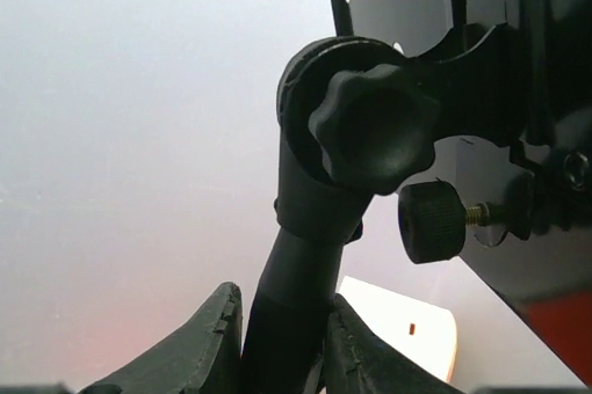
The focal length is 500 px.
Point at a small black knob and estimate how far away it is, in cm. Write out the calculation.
Location: (431, 208)
Opposite edges: (427, 182), (438, 260)
Size in pixels = sqrt((438 - 427)^2 + (260 - 182)^2) = 79 px
Physical size ≈ 2.3 cm
Depth = focal length * physical size / size in pixels = 500 * 2.3 / 79 = 14.6 cm
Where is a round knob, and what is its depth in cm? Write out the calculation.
Location: (373, 119)
Opposite edges: (366, 189), (378, 64)
Size in pixels = sqrt((378 - 366)^2 + (189 - 64)^2) = 126 px
Physical size ≈ 2.8 cm
Depth = focal length * physical size / size in pixels = 500 * 2.8 / 126 = 11.1 cm
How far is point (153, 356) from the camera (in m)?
0.09
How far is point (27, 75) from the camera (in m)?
0.51
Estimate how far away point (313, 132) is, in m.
0.11
